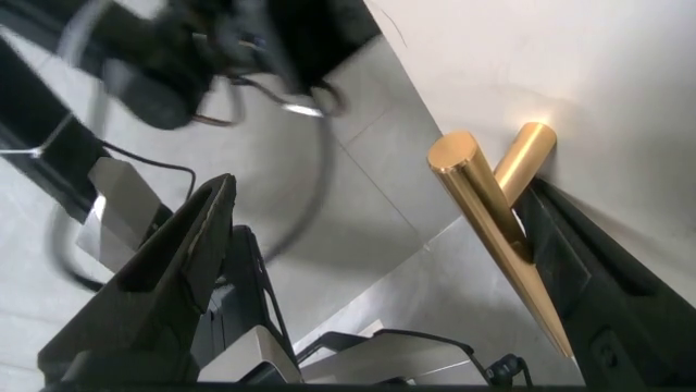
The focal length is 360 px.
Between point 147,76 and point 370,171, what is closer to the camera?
point 147,76

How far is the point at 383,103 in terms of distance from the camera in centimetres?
61.2

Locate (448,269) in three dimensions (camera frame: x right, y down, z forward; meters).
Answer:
(0.242, 0.176, 0.861)

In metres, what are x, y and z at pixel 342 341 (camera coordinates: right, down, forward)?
(-0.011, 0.292, 0.722)

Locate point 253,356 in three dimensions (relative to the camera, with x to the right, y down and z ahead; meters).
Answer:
(-0.134, 0.229, 0.511)

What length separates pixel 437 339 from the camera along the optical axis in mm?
633

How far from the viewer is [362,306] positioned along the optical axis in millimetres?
996

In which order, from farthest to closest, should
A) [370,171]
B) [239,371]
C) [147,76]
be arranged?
1. [370,171]
2. [239,371]
3. [147,76]

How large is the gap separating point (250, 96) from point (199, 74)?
0.920 ft

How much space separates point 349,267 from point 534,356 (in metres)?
0.429

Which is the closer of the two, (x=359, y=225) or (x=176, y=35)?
(x=176, y=35)

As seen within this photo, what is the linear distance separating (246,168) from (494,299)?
575mm

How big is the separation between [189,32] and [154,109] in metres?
0.067

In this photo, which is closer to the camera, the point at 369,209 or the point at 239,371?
the point at 239,371

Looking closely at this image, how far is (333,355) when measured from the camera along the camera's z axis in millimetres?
698

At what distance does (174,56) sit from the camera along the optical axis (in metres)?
0.275

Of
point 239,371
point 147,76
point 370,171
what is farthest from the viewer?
point 370,171

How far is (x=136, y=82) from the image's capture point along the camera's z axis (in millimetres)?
271

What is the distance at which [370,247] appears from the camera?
847 millimetres

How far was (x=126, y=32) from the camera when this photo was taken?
267 millimetres

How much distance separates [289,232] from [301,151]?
0.692 ft

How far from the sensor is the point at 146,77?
0.270m

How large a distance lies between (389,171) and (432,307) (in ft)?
1.173
